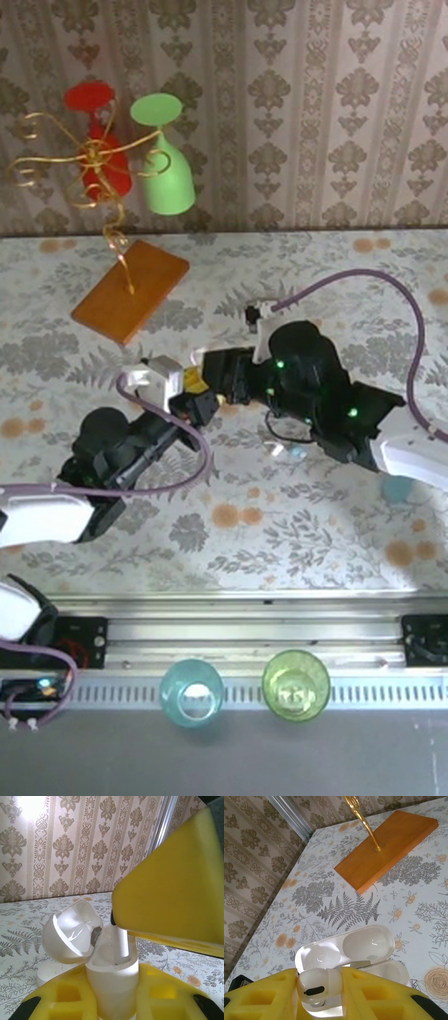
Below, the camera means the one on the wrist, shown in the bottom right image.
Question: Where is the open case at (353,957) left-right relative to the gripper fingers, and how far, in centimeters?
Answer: right: 2.0 cm

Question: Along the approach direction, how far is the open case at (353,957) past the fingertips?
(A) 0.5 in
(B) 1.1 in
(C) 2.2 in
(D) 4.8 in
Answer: (A) 0.5 in

